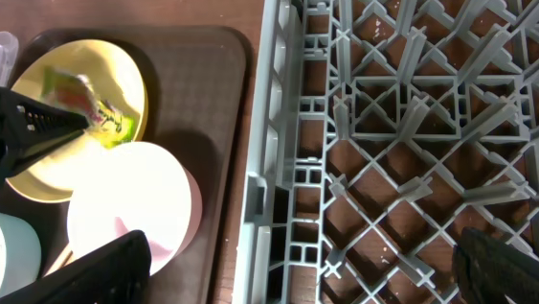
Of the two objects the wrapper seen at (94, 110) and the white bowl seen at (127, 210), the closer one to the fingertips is the white bowl.
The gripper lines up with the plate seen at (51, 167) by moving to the left.
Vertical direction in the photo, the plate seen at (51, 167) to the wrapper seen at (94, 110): up.
